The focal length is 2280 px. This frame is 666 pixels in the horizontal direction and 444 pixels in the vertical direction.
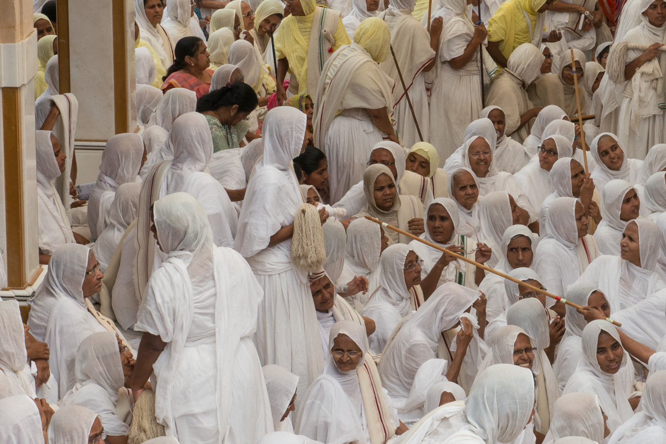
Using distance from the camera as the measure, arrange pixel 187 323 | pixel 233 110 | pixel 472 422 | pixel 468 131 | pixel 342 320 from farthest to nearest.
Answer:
pixel 468 131
pixel 233 110
pixel 342 320
pixel 187 323
pixel 472 422

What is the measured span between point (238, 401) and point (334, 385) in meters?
1.46

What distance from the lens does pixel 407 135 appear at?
63.0 ft

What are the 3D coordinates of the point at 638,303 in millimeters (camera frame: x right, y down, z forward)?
(1717, 460, 12797)

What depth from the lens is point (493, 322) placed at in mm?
12810

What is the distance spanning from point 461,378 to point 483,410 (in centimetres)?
502

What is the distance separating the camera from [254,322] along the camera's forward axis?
933cm

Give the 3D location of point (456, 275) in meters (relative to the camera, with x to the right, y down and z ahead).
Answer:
(0.76, 0.33, 13.93)

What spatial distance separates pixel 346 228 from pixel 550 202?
1.54 m

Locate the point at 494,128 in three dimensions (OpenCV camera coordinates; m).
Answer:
(1.25, -0.73, 17.56)

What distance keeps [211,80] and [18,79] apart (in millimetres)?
6953

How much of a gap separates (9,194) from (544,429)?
289cm

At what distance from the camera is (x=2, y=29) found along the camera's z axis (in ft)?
34.2

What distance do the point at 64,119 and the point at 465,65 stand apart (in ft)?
19.2

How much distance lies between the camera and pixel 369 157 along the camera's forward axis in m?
16.0

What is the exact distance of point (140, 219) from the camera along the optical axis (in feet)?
39.3

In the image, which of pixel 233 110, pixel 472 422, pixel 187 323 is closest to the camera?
pixel 472 422

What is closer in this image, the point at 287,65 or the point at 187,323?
the point at 187,323

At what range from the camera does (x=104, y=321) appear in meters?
11.1

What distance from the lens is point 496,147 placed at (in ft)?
58.5

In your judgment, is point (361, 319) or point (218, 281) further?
point (361, 319)

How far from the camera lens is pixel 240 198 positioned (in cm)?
1384

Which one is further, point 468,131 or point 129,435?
point 468,131
